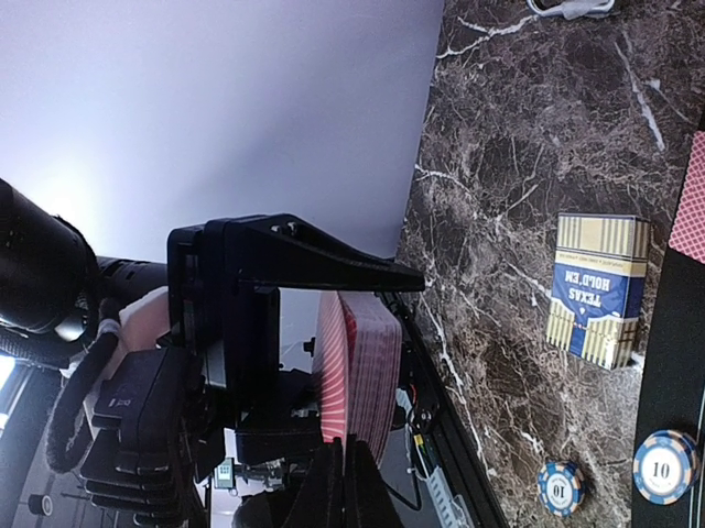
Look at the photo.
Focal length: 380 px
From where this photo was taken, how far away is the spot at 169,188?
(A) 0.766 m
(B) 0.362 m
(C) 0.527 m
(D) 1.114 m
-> C
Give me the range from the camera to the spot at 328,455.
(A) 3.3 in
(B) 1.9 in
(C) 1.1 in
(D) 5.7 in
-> A
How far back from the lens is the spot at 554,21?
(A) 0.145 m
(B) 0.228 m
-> B
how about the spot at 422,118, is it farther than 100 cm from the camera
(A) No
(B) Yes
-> A
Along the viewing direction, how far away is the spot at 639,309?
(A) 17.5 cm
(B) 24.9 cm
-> A
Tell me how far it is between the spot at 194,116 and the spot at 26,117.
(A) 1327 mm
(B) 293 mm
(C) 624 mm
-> B
